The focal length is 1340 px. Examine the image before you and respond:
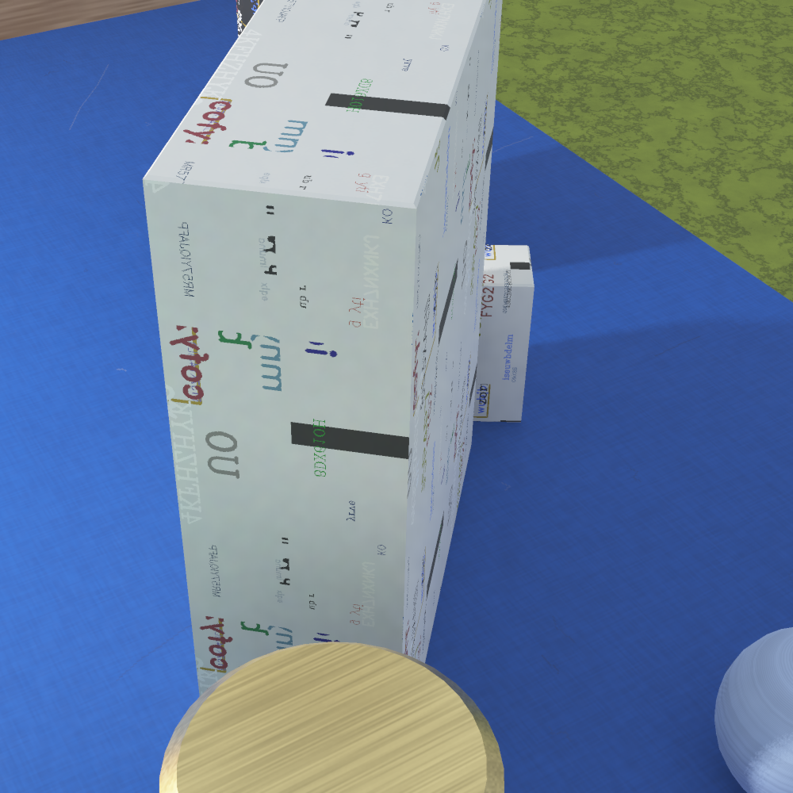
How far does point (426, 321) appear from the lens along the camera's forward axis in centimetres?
32.8

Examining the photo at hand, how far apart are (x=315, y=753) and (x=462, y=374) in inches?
7.53

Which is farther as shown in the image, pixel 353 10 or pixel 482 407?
pixel 482 407

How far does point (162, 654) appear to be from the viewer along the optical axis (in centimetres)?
45.1

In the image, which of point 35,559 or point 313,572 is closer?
point 313,572

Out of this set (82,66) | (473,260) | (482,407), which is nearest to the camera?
(473,260)

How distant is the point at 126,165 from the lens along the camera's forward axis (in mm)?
717

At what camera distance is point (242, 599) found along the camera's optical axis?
0.369 m

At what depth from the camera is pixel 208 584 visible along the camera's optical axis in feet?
1.208

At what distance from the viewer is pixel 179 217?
29.6 cm

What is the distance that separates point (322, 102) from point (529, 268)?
21.0 cm

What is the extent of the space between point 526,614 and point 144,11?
1.862ft

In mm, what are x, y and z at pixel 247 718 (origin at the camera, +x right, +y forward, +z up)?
(-33, 295, -71)

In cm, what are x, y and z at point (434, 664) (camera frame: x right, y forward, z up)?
(1.3, 45.0, -9.0)

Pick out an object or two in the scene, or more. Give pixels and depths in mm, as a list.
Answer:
- box (325,319): 306 mm

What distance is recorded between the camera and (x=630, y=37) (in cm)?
263.4

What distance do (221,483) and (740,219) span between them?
6.121 ft

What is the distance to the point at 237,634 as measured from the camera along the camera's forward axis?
0.379m
